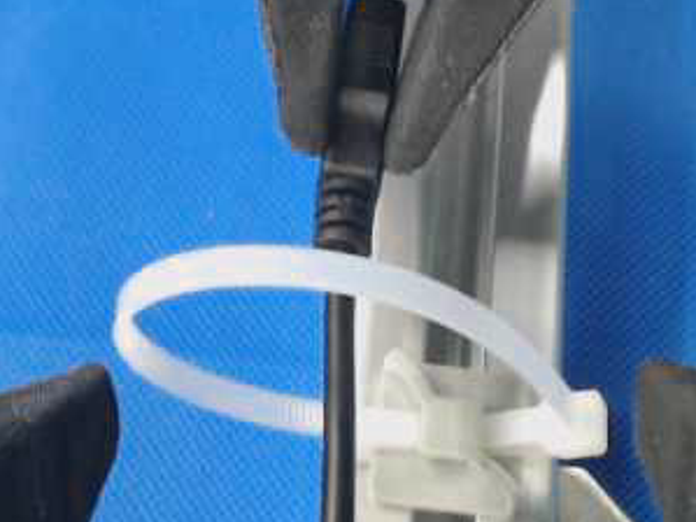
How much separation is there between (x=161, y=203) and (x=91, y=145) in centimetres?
1.6

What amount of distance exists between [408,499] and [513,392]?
2.0 cm

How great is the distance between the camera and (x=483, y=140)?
0.23 meters

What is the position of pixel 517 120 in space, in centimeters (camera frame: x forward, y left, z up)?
(22.6, -2.5, 2.1)

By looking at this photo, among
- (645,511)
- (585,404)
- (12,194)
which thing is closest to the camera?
(585,404)

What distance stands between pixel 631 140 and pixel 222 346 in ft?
0.25

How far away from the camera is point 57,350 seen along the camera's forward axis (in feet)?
0.78

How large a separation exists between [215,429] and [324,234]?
74 millimetres

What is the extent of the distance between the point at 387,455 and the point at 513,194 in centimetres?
4.7

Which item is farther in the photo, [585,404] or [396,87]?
[585,404]

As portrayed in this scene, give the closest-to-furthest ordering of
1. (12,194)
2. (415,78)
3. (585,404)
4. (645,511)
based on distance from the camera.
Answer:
(415,78), (585,404), (645,511), (12,194)

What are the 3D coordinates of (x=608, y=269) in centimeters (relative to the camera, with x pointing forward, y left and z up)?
(24.4, -4.2, -0.1)

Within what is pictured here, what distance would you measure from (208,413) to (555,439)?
63 mm

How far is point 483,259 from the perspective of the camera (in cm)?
21.8

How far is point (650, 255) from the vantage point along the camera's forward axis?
24.5 cm

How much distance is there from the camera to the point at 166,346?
238 mm

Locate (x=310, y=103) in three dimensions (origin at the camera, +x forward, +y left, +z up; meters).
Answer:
(0.166, 0.004, 0.017)

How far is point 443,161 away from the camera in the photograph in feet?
0.74

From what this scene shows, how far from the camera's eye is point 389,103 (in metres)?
0.17

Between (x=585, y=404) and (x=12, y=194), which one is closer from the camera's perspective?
(x=585, y=404)

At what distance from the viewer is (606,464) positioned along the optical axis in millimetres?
228

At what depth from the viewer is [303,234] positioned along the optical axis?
247 mm

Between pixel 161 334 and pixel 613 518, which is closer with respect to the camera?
pixel 613 518
